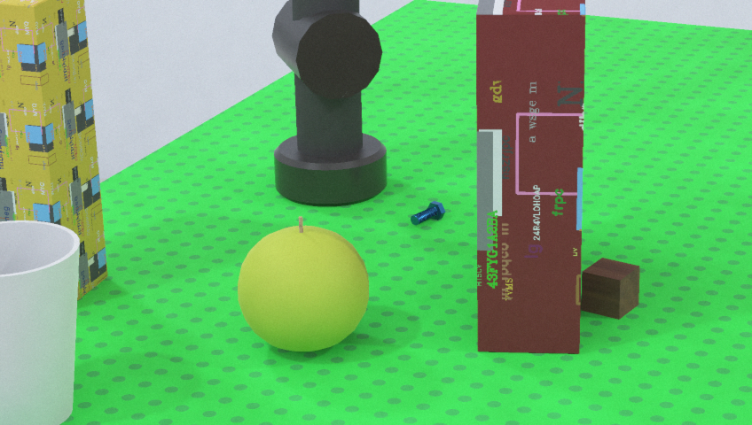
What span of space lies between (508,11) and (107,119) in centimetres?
282.5

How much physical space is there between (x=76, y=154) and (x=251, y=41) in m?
2.518

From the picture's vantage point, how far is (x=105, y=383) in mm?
1096

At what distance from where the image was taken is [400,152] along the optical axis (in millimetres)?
1481

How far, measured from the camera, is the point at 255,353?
1130 mm

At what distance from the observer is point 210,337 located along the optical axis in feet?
3.786

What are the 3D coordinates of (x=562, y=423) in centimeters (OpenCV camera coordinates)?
(10.7, 12.1, 103.4)

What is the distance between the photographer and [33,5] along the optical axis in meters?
1.121

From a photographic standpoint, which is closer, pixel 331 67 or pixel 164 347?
pixel 164 347

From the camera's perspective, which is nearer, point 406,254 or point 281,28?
point 406,254

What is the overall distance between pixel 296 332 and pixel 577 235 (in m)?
0.180

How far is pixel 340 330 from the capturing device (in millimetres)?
1106

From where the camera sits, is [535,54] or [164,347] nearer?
[535,54]

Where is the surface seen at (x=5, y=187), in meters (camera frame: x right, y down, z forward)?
(-0.242, -0.016, 1.176)

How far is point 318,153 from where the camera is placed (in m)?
1.369

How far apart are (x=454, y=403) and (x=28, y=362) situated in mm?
248

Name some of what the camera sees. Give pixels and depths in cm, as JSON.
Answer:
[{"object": "bolt", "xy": [429, 213], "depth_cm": 132.8}]

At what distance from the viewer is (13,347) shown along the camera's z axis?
3.306ft
